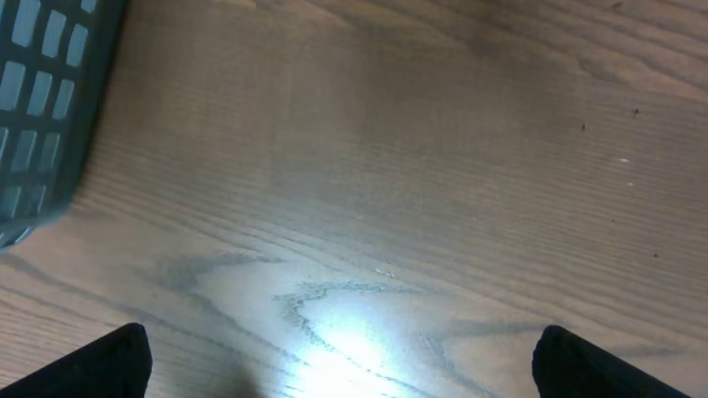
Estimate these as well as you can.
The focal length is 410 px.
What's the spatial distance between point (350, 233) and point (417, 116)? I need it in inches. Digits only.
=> 3.9
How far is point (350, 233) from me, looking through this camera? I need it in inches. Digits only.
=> 12.0
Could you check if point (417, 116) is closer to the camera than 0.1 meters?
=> Nope.
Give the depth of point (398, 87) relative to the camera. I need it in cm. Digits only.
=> 29.9
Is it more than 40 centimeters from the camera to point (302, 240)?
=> Nope.
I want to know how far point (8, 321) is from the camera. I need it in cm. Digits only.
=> 31.6
